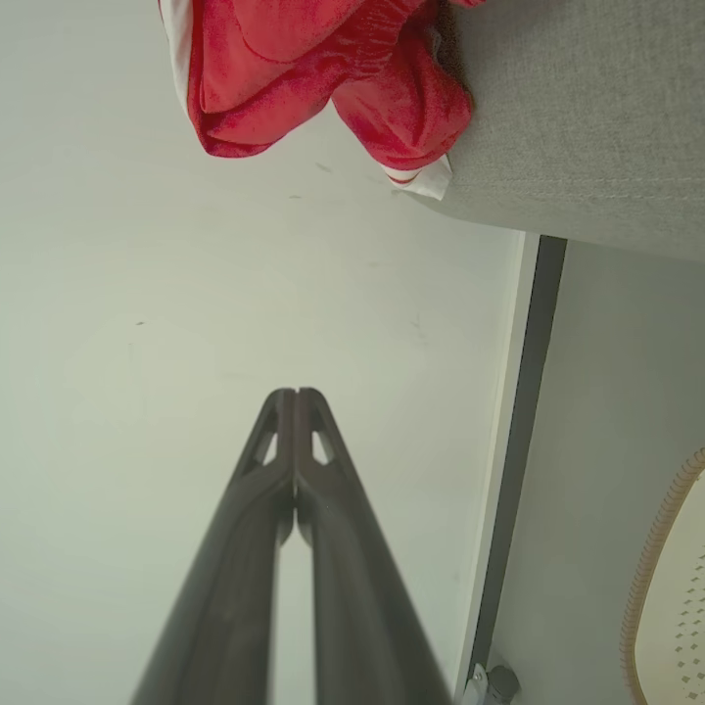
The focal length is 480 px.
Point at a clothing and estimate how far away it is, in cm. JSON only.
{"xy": [272, 57], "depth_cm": 19.0}
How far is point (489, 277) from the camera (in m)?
0.666
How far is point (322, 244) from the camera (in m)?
0.618
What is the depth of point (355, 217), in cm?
61.0
